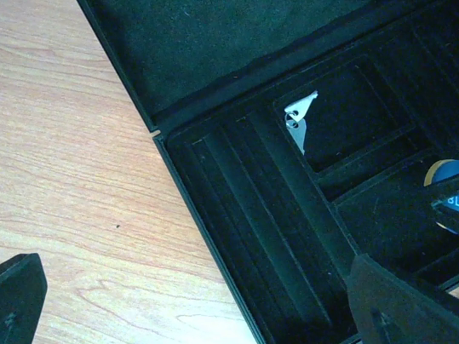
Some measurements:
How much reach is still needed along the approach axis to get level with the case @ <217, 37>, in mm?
167 millimetres from the fingertips.
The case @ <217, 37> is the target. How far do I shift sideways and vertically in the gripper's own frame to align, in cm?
It's 1.4 centimetres to the right and 4.9 centimetres up.
